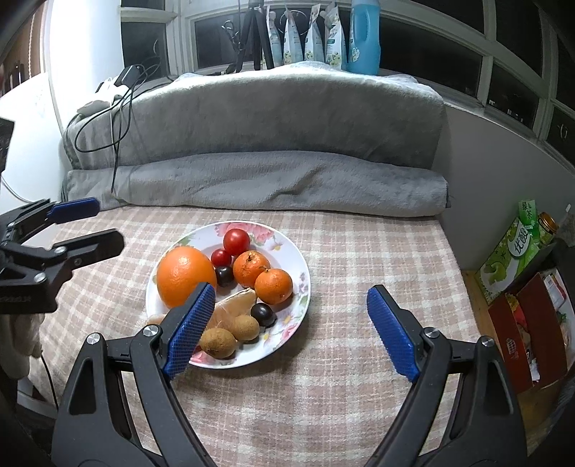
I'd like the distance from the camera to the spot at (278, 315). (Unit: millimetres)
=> 199 millimetres.
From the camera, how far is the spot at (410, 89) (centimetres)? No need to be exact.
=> 24 centimetres.
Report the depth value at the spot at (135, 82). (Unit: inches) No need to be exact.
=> 11 inches.
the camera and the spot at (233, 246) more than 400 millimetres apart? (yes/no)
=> No.
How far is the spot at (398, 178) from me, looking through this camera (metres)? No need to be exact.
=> 0.30 metres.
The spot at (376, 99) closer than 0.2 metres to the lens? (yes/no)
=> No.
